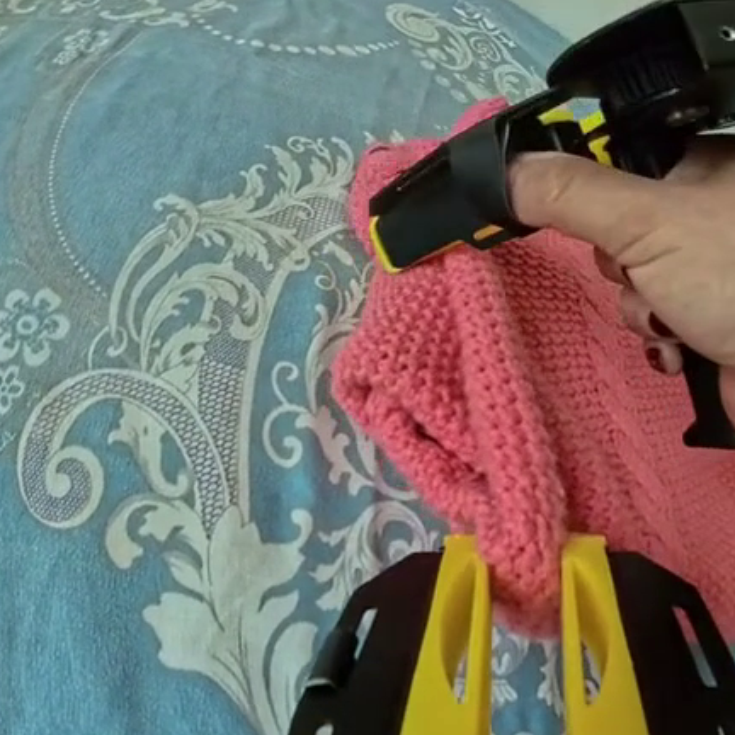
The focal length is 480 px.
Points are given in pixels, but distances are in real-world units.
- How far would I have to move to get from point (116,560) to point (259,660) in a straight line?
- 68mm.
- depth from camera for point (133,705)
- 140mm.
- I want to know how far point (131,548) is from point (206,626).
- 42mm.
